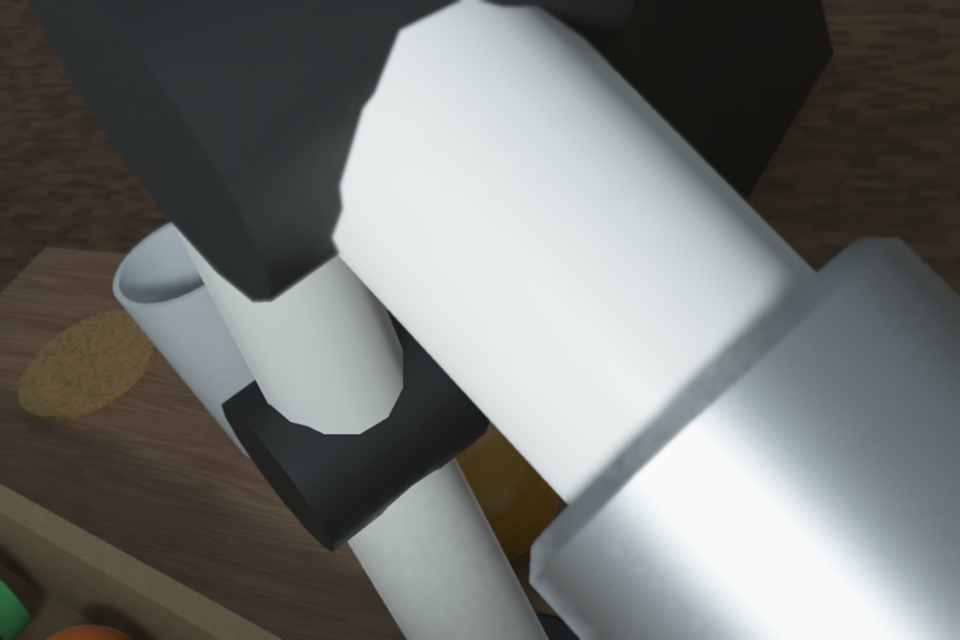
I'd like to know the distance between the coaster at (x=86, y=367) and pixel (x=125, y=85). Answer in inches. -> About 27.2 in
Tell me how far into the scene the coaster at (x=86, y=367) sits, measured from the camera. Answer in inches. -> About 33.5 in
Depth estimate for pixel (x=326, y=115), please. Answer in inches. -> About 6.9 in
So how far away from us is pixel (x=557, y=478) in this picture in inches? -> About 7.2 in
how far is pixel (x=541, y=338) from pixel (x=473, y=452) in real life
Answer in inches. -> About 16.8 in
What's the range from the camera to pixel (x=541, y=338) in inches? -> About 6.9 in
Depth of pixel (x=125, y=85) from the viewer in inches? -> About 7.3 in
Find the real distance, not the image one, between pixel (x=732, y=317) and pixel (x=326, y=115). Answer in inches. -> About 2.0 in
